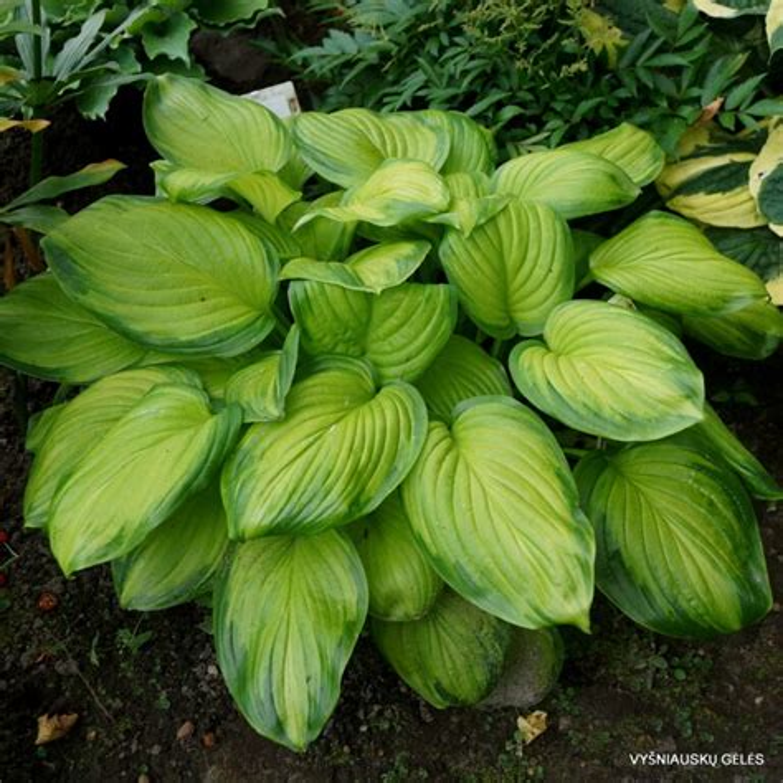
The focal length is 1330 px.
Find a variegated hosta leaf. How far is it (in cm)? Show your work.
Pixel: (167, 275)
Edge pixels: (47, 237), (271, 306)
Span in pixels = sqrt((271 - 47)**2 + (306 - 237)**2) = 234 px
Actual span ~ 19.4 cm
Distance = focal length * actual span / span in pixels = 1330 * 19.4 / 234 = 110.3 cm
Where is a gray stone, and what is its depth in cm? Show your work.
Pixel: (527, 669)
Edge pixels: (503, 706), (555, 630)
Span in pixels = sqrt((555 - 503)**2 + (706 - 630)**2) = 92 px
Actual span ~ 8.0 cm
Distance = focal length * actual span / span in pixels = 1330 * 8.0 / 92 = 115.7 cm
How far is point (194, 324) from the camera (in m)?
1.089
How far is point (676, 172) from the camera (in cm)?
129.1
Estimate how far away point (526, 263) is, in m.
1.105
